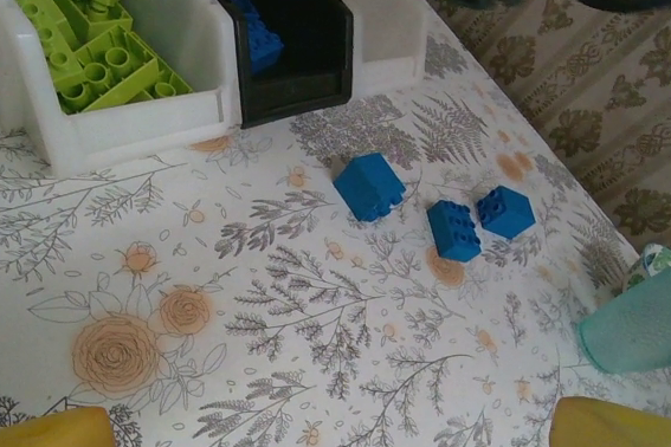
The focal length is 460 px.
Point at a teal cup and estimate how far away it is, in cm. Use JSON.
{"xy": [643, 330], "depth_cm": 37.2}
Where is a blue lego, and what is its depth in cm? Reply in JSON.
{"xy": [369, 186], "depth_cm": 34.0}
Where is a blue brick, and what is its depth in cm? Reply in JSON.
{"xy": [453, 230], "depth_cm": 38.2}
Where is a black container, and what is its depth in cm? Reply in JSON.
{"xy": [298, 7], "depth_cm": 37.4}
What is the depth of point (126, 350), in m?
0.228
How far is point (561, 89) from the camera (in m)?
0.636
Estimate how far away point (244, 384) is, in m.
0.249
